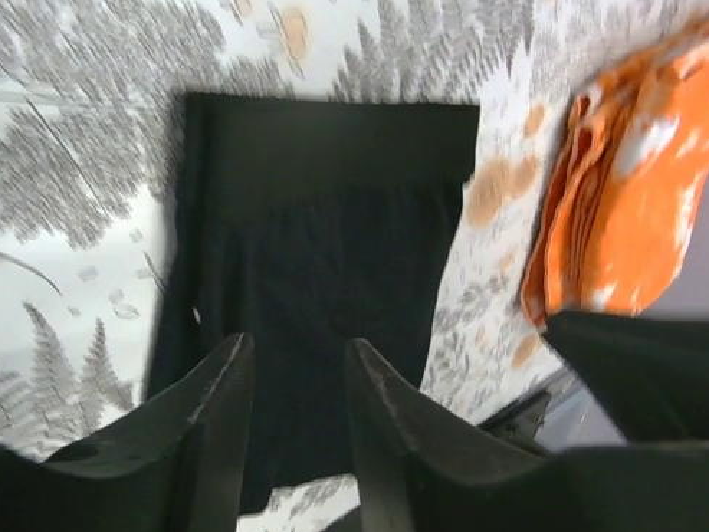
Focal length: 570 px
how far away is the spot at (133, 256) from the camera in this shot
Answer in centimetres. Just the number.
19.9
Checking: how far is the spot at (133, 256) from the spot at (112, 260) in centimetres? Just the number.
0.8
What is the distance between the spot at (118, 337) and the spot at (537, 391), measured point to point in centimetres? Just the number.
51.0
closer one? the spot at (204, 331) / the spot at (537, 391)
spot at (204, 331)
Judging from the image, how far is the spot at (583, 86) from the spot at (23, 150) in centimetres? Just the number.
36.2
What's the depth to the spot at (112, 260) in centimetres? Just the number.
19.4
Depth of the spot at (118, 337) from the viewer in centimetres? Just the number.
20.8
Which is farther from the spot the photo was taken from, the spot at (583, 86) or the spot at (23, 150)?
spot at (583, 86)
